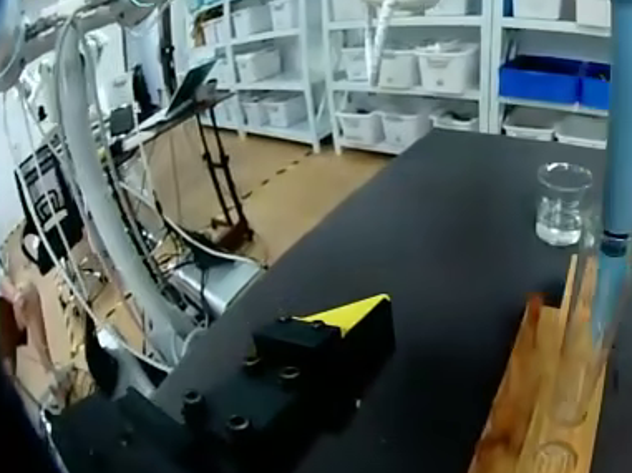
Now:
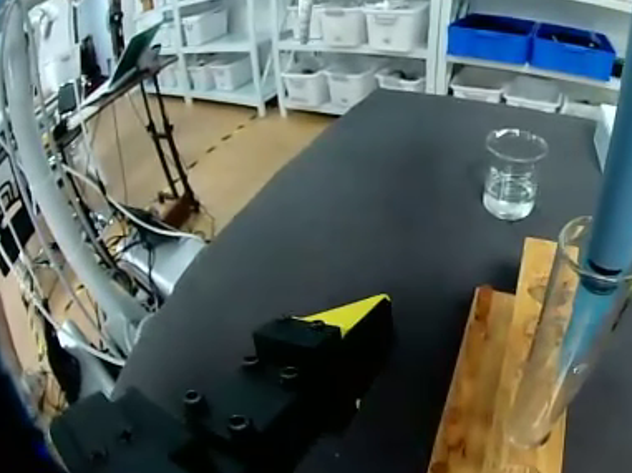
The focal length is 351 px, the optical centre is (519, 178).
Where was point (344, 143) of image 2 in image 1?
[398, 176]
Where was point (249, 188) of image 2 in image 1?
[304, 221]
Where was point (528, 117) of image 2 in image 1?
[578, 153]
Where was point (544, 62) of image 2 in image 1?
[593, 101]
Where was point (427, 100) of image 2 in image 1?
[479, 138]
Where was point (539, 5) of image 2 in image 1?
[586, 45]
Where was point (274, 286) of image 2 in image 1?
[338, 299]
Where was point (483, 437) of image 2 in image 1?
[525, 431]
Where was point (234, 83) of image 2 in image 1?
[289, 120]
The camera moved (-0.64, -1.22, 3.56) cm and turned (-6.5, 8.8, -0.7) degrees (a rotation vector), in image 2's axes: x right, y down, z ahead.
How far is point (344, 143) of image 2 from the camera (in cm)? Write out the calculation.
Same point in image 1: (398, 176)
Lens distortion: too large to triangulate
Depth by eye ≈ 47.3 cm
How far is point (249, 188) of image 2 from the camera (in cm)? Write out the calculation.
Same point in image 1: (304, 221)
Lens distortion: too large to triangulate
Depth by eye ≈ 141.8 cm
